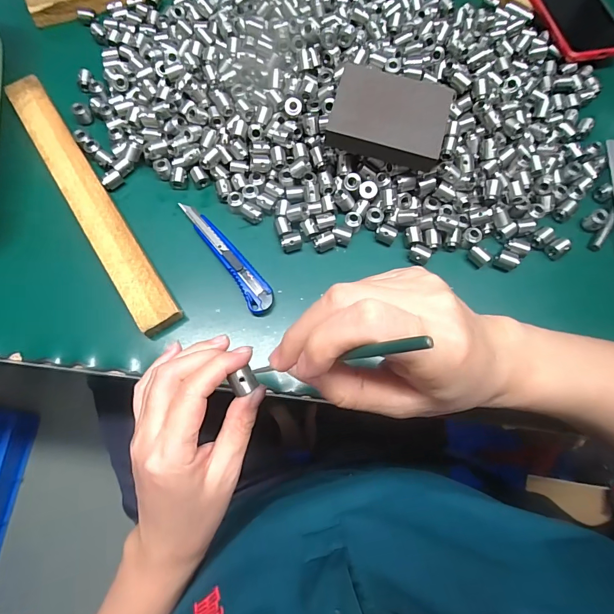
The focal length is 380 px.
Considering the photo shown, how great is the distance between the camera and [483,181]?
35.6 centimetres

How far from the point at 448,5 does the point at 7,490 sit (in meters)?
1.30

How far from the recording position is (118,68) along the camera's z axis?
40.0cm

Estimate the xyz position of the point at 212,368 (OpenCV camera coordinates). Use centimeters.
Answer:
(-5.5, 3.5, 22.5)

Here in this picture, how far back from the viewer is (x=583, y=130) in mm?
389

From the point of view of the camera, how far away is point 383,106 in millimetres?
321

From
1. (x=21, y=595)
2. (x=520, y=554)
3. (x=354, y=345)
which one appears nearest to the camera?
(x=354, y=345)

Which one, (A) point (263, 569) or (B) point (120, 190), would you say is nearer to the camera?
(A) point (263, 569)

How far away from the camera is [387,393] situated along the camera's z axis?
0.18 m

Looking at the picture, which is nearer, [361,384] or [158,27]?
[361,384]

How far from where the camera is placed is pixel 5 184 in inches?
14.51

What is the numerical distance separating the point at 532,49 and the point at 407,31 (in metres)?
0.14

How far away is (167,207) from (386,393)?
291 millimetres

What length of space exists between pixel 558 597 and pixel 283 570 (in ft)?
0.45

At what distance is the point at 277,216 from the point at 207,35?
0.21 metres

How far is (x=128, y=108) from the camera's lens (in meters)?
0.37

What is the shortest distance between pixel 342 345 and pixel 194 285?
237 millimetres

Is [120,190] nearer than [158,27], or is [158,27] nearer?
[120,190]

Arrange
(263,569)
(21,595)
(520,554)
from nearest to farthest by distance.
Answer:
(520,554), (263,569), (21,595)

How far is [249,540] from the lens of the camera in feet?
0.81

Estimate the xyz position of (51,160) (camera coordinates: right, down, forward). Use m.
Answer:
(-0.250, -0.145, 0.364)

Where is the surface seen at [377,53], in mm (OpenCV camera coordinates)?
(72, -257, 369)

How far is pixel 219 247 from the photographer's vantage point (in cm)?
35.2
